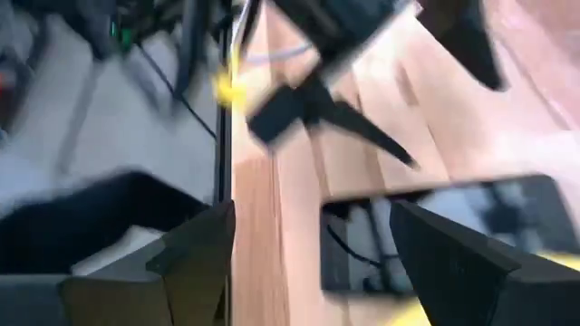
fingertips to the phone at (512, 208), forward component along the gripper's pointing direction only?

Around 7.1 centimetres.

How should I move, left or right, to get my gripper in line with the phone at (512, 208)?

Right.

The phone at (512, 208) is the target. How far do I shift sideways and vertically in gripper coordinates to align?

13.5 centimetres right and 3.8 centimetres down.

